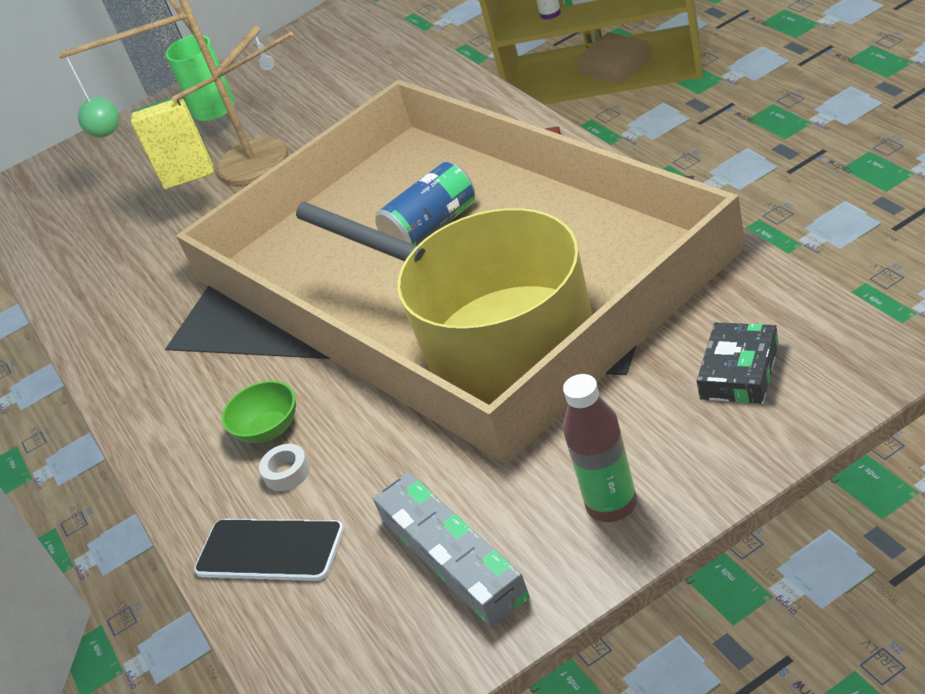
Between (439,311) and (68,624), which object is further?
(68,624)

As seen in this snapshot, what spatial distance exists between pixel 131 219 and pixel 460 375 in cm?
73.0

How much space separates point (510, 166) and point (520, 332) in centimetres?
46.0

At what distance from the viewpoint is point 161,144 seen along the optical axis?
5.653ft

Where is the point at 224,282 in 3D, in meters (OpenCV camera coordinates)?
(-0.303, -0.082, 1.644)

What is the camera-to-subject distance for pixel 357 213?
1.74 metres

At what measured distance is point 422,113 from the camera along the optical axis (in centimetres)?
182.3

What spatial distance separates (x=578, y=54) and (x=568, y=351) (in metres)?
2.43

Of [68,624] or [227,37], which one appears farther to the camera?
[227,37]

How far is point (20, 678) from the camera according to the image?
7.436 ft

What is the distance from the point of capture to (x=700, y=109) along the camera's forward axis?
3.28 metres

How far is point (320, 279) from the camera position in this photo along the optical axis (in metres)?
1.65

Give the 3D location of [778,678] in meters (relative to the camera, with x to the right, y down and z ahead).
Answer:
(0.500, 0.524, 2.039)

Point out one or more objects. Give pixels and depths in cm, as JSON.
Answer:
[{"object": "sponge", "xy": [172, 142], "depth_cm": 172.4}, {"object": "box", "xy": [452, 549], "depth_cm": 121.3}]

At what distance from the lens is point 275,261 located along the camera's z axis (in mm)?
1704

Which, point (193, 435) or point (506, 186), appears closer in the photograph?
point (193, 435)

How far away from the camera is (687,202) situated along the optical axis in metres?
1.50

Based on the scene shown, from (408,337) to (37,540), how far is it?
3.858 feet
